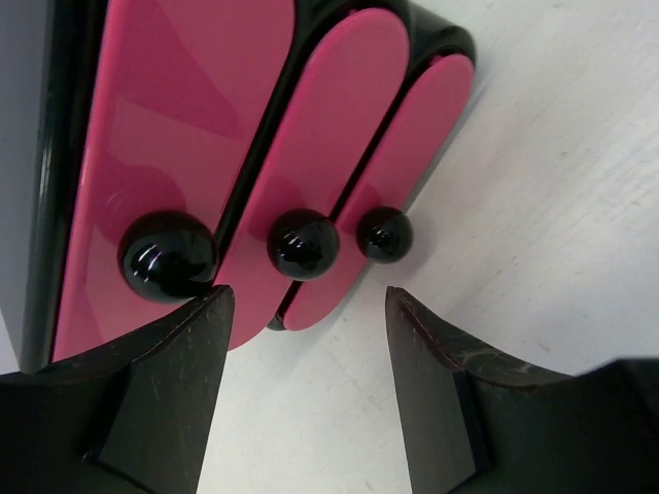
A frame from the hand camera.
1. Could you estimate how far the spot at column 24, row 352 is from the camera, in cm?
14.4 centimeters
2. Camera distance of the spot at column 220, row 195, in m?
0.141 meters
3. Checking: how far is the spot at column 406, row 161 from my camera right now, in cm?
19.8 centimeters
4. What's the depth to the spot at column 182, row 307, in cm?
11.9 centimeters
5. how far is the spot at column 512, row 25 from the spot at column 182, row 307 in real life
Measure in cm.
19.6 centimeters
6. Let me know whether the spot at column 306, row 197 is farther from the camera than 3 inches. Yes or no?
Yes
